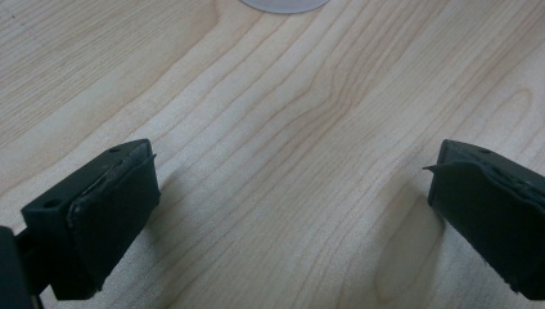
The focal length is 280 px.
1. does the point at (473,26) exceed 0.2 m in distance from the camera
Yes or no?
no
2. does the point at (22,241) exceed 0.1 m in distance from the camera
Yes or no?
no
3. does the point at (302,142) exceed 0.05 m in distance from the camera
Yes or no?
yes
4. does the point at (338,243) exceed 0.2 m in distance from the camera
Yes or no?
no
